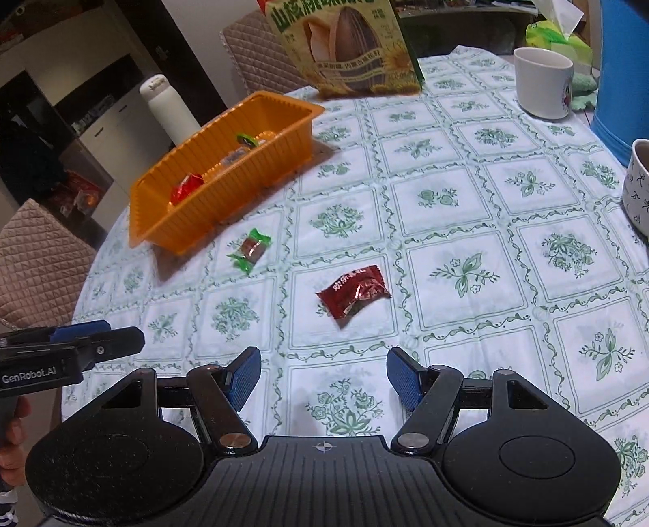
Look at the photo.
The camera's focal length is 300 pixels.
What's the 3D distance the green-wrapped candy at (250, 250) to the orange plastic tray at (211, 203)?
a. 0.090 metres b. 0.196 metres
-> a
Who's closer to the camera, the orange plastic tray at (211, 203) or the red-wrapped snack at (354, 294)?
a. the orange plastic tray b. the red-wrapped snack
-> b
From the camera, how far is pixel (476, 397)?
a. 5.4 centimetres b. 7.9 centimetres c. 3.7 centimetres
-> b
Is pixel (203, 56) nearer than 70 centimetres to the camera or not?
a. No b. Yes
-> a
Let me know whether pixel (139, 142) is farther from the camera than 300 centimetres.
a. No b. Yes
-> a
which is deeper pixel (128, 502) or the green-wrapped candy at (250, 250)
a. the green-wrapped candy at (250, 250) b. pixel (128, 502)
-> a
